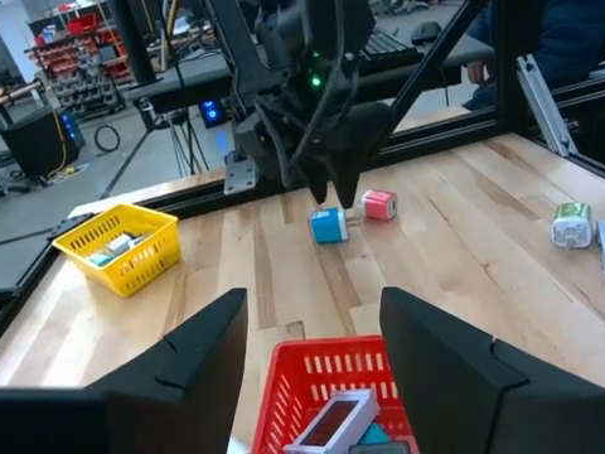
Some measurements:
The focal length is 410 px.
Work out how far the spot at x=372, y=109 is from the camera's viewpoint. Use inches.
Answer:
14.6in.
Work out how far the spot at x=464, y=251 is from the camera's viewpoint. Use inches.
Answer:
16.1in.
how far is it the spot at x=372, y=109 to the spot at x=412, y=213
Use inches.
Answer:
6.4in.
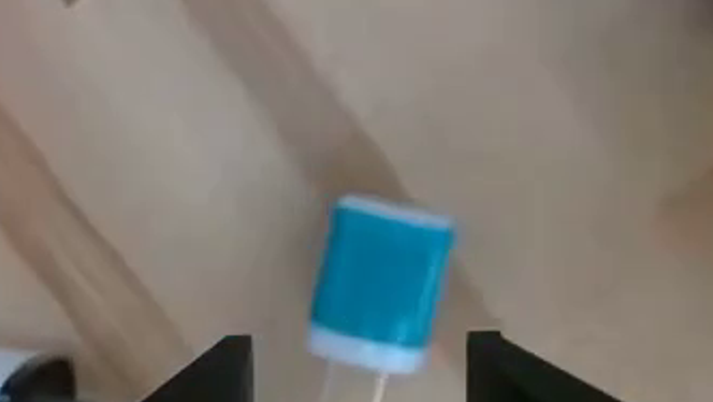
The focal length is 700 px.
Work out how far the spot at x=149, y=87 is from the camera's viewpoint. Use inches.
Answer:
7.2in.
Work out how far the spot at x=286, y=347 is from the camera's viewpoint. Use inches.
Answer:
7.4in.
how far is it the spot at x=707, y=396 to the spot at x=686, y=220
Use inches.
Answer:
1.8in.
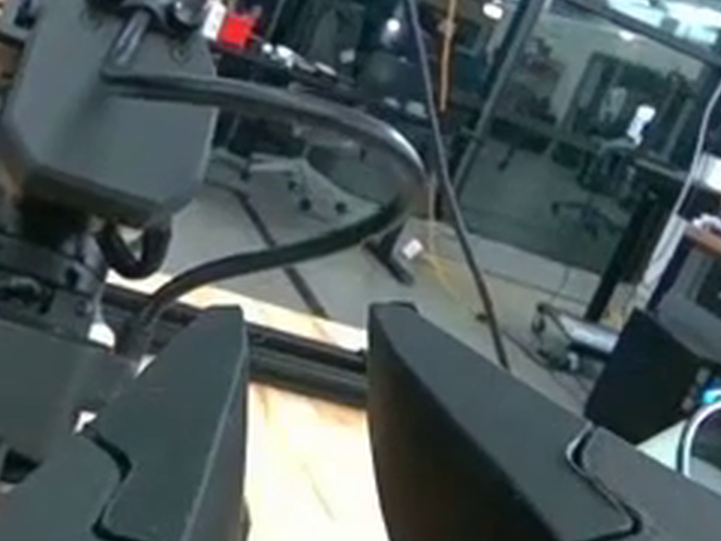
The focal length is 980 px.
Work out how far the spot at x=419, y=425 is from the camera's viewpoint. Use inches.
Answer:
3.5in.
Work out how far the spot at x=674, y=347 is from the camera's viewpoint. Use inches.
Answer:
136.7in.
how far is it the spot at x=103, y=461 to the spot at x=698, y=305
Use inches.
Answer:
153.9in.
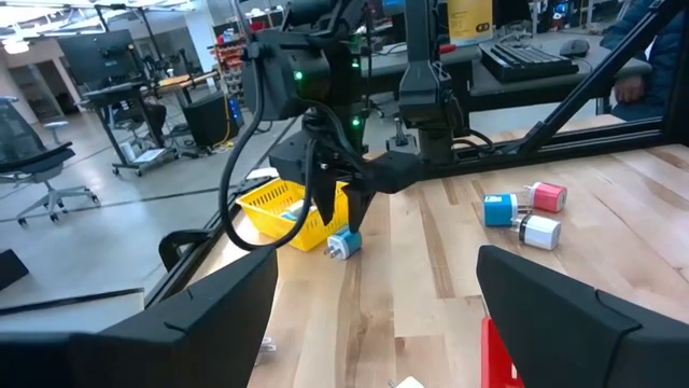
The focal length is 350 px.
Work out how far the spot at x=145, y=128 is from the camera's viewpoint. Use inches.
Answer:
159.4in.
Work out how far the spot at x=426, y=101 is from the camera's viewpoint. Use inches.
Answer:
20.1in.
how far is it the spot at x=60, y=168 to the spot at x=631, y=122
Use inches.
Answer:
171.3in.
